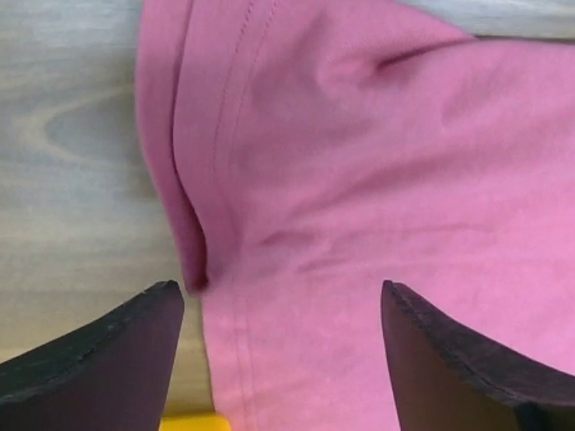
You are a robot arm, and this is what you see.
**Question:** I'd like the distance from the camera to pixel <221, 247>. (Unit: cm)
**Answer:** It's roughly 19.1 cm from the lens.

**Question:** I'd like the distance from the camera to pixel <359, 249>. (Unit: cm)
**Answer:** It's roughly 20.3 cm from the lens.

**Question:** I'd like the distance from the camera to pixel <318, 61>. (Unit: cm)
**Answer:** It's roughly 16.0 cm from the lens.

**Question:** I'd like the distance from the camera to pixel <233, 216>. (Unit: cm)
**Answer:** It's roughly 18.7 cm from the lens.

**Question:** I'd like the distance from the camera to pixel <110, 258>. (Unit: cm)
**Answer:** It's roughly 19.0 cm from the lens.

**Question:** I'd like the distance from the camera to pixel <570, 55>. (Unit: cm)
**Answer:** It's roughly 17.7 cm from the lens.

